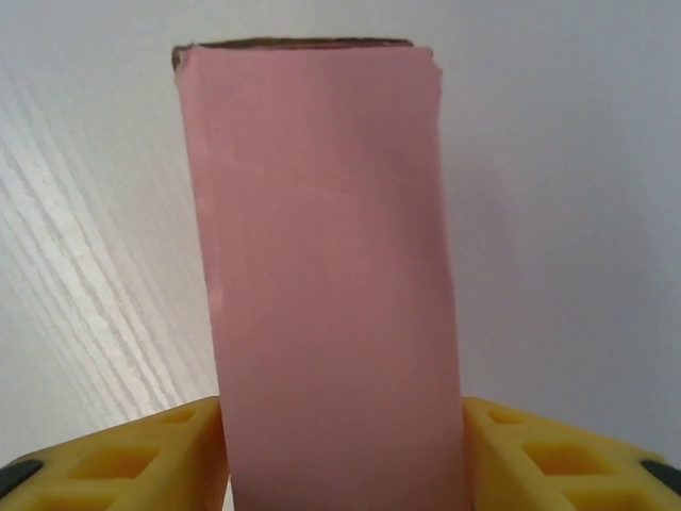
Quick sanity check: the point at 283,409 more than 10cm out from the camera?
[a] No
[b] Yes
[a]
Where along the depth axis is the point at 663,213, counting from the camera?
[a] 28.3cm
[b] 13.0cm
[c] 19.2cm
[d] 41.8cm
[c]
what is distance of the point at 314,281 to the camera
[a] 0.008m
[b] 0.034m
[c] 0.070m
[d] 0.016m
[c]
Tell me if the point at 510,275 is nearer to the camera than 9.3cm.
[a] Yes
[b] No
[b]
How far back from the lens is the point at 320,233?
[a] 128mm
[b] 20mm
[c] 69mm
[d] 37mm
[c]
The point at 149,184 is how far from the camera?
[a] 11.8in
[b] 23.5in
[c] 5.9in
[c]
